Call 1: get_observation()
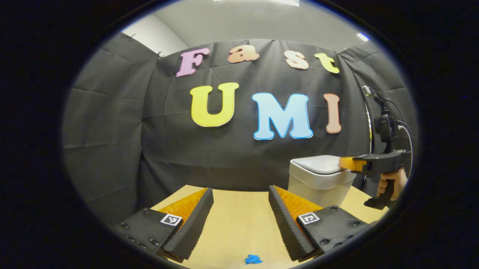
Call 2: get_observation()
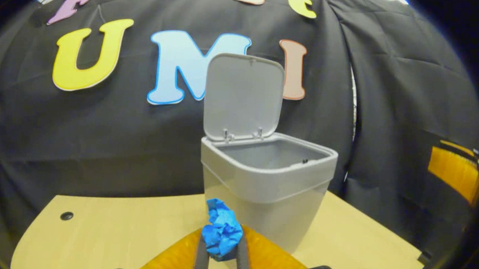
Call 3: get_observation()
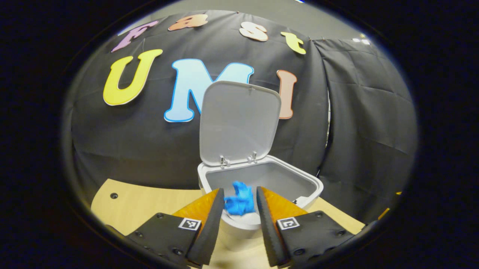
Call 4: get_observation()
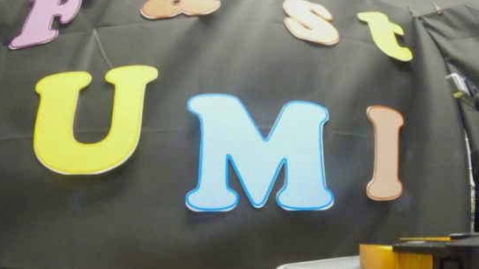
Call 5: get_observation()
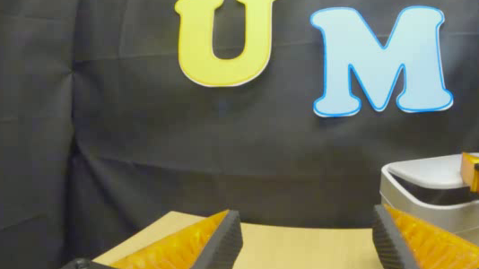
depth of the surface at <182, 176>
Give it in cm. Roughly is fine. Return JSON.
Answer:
{"value_cm": 94}
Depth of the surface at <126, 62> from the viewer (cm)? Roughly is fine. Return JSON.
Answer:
{"value_cm": 97}
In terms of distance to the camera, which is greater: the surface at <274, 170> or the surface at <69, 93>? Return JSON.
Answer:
{"value": "surface at <69, 93>"}
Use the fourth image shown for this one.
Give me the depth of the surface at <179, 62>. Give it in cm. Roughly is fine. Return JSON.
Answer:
{"value_cm": 81}
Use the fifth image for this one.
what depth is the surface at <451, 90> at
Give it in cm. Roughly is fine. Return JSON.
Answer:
{"value_cm": 66}
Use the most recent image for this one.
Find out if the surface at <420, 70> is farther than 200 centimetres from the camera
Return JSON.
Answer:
{"value": false}
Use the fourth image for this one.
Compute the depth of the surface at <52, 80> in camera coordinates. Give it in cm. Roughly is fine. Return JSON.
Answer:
{"value_cm": 70}
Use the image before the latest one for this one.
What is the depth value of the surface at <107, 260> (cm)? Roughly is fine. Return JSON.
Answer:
{"value_cm": 58}
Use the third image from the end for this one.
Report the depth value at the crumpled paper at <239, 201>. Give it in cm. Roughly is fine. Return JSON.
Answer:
{"value_cm": 14}
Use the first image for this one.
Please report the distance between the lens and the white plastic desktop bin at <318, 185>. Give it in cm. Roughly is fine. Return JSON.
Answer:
{"value_cm": 25}
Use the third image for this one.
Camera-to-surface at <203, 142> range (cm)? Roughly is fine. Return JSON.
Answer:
{"value_cm": 25}
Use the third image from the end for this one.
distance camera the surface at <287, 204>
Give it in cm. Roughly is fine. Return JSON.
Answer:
{"value_cm": 9}
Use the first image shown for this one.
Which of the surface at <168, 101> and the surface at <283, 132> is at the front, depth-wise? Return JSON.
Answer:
{"value": "surface at <283, 132>"}
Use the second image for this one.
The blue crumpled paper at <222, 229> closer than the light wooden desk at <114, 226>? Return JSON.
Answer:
{"value": true}
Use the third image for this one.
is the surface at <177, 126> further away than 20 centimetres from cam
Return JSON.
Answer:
{"value": true}
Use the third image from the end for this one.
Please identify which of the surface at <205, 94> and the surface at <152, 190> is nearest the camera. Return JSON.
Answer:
{"value": "surface at <205, 94>"}
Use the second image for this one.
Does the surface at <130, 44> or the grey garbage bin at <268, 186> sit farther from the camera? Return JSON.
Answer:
{"value": "surface at <130, 44>"}
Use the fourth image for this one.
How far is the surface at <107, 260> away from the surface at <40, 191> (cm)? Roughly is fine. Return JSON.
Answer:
{"value_cm": 29}
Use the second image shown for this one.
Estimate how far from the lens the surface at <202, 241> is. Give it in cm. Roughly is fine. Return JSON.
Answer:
{"value_cm": 10}
